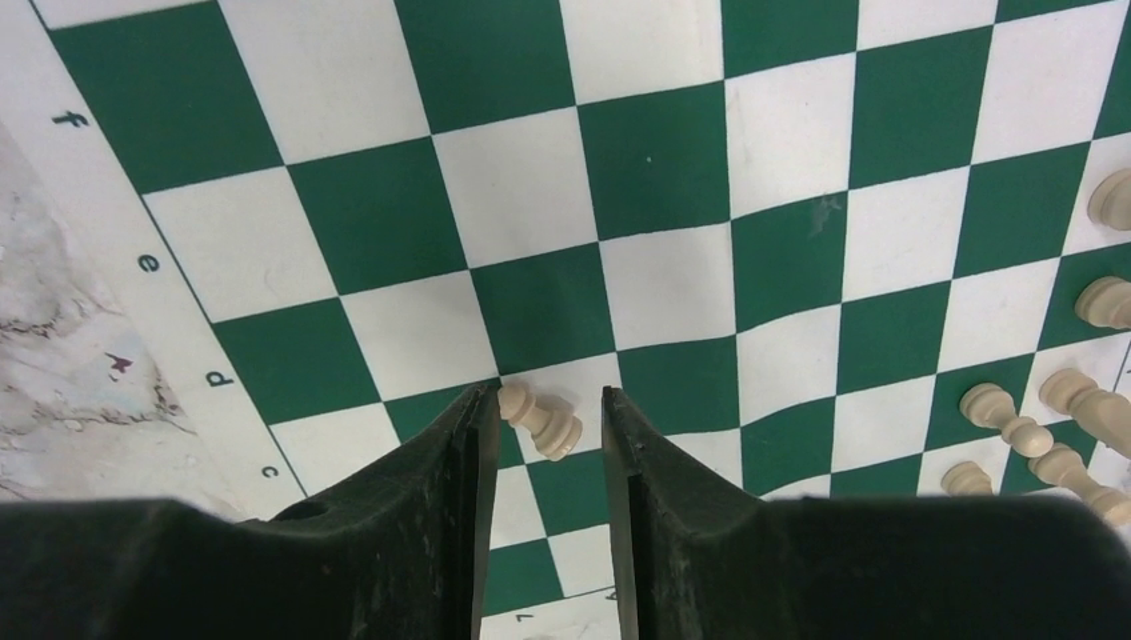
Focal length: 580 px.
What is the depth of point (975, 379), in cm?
20.5
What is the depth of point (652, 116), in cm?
14.8
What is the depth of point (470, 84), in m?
0.140
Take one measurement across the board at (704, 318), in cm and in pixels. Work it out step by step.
Physical span ≈ 29.7 cm
Edges: (132, 318), (1075, 318)
Apparent span = 1075 - 132 = 943 px
